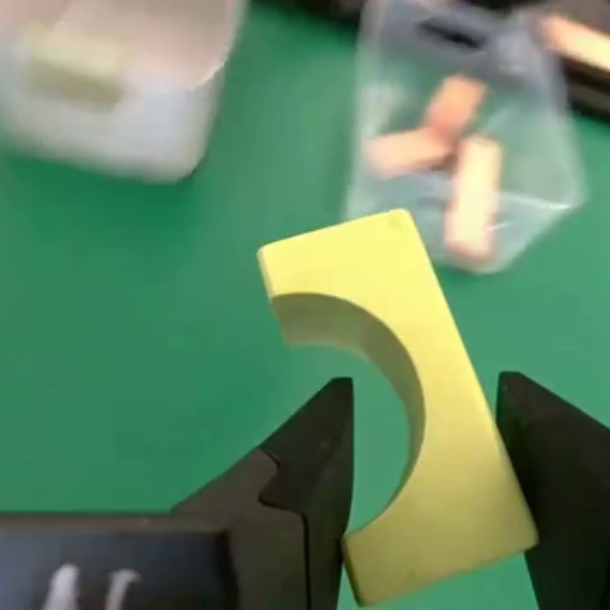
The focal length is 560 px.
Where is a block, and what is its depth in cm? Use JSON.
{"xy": [485, 153], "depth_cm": 42.7}
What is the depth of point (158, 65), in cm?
41.2
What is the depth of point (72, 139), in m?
0.33
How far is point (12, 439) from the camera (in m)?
0.25
